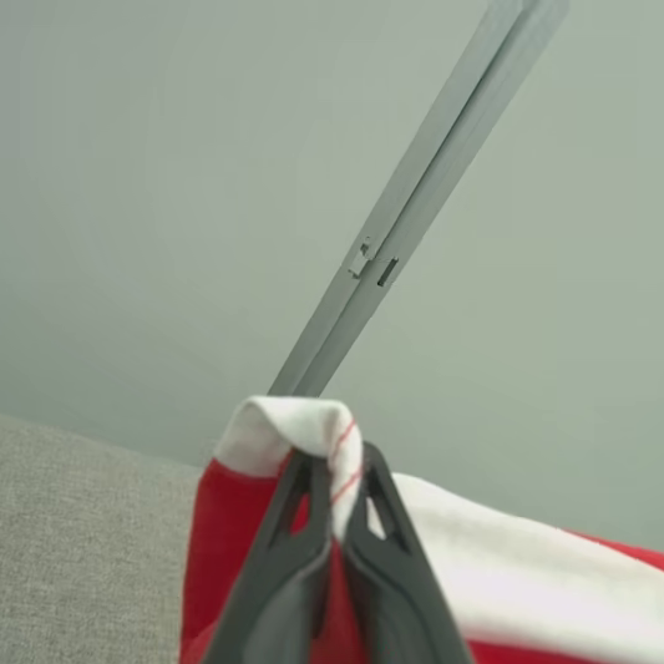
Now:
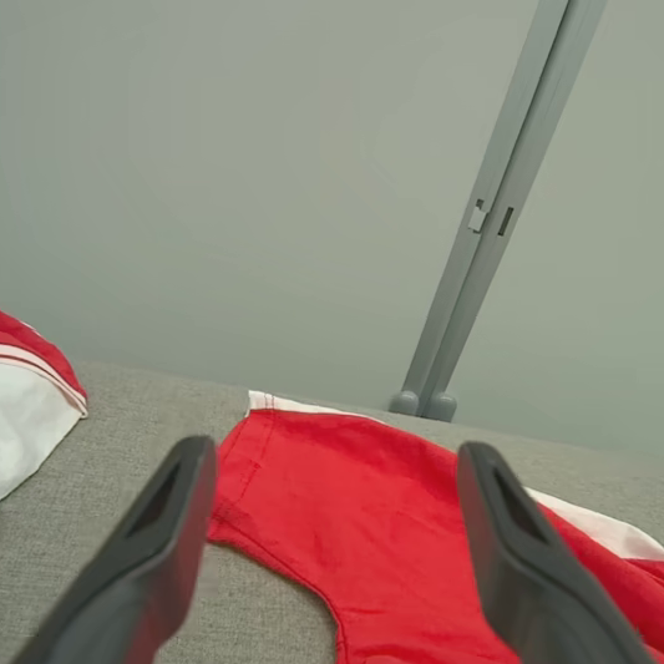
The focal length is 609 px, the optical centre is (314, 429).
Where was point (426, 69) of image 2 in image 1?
[331, 87]
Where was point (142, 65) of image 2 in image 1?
out of view
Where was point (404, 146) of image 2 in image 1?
[293, 166]
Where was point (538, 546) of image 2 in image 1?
on the gripper
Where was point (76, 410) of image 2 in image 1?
out of view
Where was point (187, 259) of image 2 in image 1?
[11, 239]
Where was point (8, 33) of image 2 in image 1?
out of view
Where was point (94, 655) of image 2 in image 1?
on the gripper
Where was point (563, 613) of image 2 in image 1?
on the gripper
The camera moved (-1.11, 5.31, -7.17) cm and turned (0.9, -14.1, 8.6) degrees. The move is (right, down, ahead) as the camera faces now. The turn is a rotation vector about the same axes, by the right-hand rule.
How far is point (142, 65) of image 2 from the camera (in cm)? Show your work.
In image 1: out of view, so can't triangulate
Depth ≈ 50.0 cm
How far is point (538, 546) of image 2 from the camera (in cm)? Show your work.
In image 1: it moves with the camera, so can't triangulate
Depth ≈ 8.4 cm
